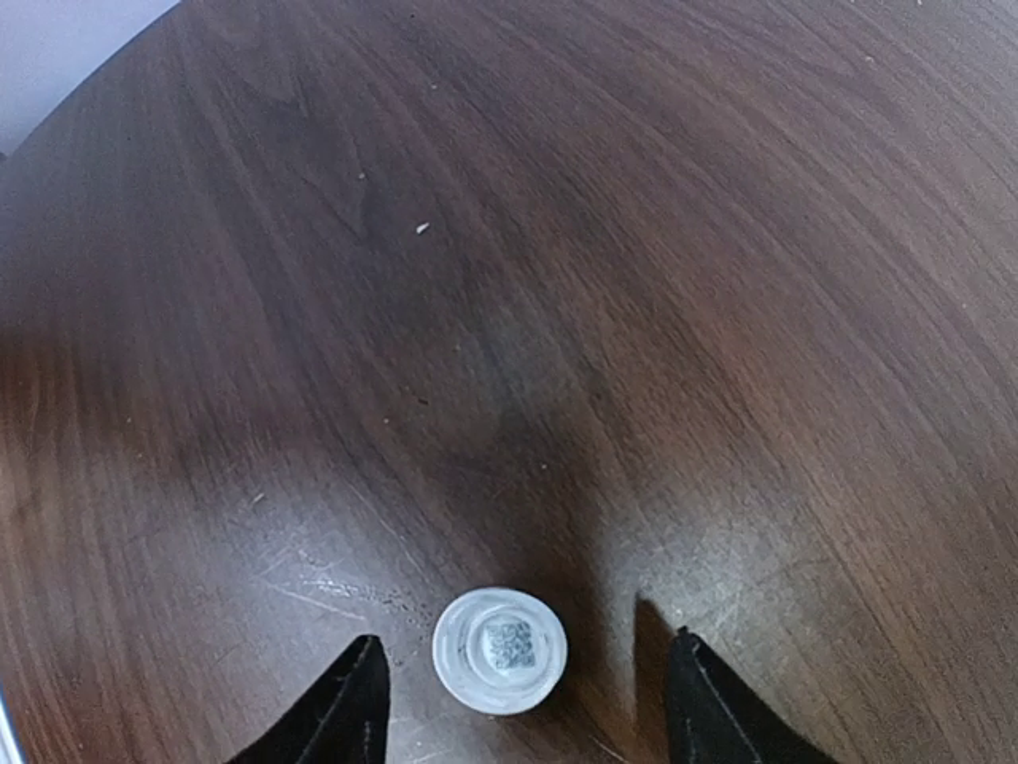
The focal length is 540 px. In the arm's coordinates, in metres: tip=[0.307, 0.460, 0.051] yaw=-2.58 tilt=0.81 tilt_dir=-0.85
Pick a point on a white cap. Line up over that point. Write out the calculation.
White cap: pixel (500, 645)
Spot straight below the gripper: (546, 651)
Offset right in the image ≈ -0.011 m
Offset up in the image ≈ 0.001 m
Image right, in the arm's axes = (cos(yaw), sin(yaw)) = (cos(-2.58), sin(-2.58)) = (-0.846, -0.533)
Image up, in the arm's axes = (-sin(yaw), cos(yaw)) = (0.533, -0.846)
Move = offset right · image right + offset up · image up = -0.011 · (-0.846, -0.533) + 0.001 · (0.533, -0.846) = (0.010, 0.005) m
Target = tip + move = (0.307, 0.460) + (0.010, 0.005) = (0.317, 0.465) m
Distance to move = √(0.010² + 0.005²) = 0.011 m
Lined up to begin with (within 0.02 m)? 0.011 < 0.02, so yes
